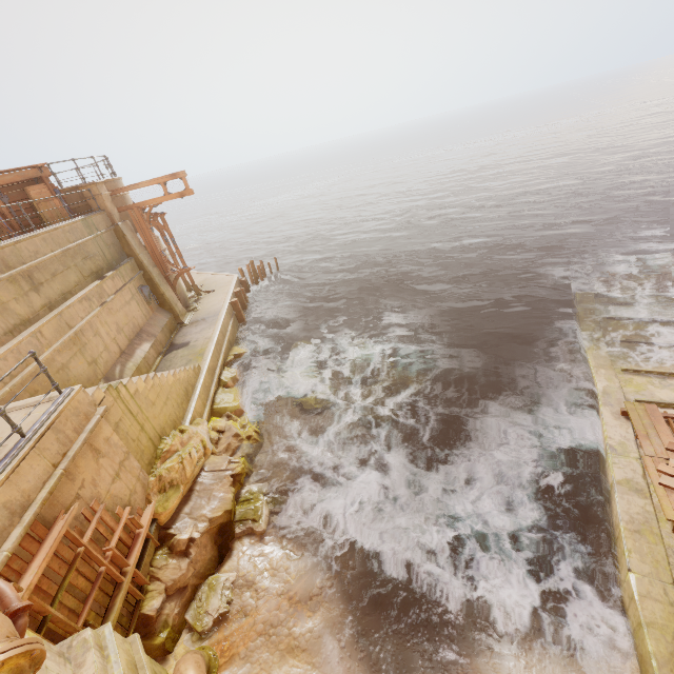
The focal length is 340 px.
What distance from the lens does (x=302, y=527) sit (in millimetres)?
8578

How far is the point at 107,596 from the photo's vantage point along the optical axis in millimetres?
5977

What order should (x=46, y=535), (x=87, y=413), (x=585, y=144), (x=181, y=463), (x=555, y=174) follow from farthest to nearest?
1. (x=585, y=144)
2. (x=555, y=174)
3. (x=181, y=463)
4. (x=87, y=413)
5. (x=46, y=535)

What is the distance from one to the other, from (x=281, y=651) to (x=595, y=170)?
155ft

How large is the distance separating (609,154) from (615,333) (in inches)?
1686

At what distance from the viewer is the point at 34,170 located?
500 inches

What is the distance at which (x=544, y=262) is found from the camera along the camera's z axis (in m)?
19.8

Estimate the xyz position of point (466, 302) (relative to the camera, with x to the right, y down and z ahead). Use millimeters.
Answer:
(6825, -1811, 17828)

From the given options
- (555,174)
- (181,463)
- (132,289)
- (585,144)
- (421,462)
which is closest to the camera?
(181,463)

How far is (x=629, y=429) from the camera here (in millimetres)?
8336

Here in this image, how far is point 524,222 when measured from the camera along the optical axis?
26.5 metres

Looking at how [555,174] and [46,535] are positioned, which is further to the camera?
[555,174]

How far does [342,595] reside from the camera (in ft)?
23.3

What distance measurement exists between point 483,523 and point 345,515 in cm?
337

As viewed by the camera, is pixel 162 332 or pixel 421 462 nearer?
pixel 421 462

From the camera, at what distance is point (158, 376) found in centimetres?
982

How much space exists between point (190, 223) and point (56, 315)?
70284mm

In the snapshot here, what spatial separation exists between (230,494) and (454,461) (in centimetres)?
623

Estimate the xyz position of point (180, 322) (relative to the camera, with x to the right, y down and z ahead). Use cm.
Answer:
(-799, -73, 1722)

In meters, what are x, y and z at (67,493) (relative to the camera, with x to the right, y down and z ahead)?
(-4.60, 2.67, 5.76)

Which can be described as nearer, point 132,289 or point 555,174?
point 132,289

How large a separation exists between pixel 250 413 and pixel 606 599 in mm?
11116

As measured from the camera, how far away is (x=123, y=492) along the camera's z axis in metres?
7.07
